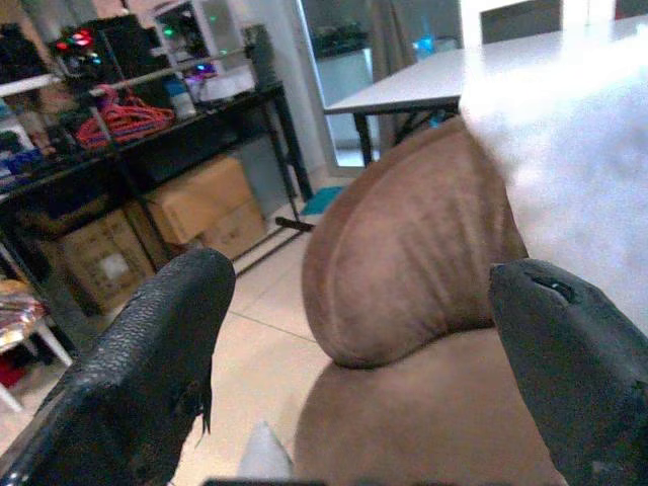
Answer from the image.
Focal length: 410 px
- distance from camera to the surface at 579,325? Tell me briefly.
- Roughly 0.069 m from the viewpoint.
- Looking at this photo, what's the depth of the surface at 633,327? Tell me briefly.
- 0.066 m.
- Camera-wise, the surface at 429,164 or the surface at 602,418, which is closer? Tell me briefly.
- The surface at 602,418 is closest.
- Would you say the surface at 503,273 or the surface at 462,361 is farther from the camera? Tell me briefly.
- I'd go with the surface at 462,361.
- Depth estimate for the surface at 629,418, please. Tell me briefly.
- The camera is 0.060 m from the surface at 629,418.
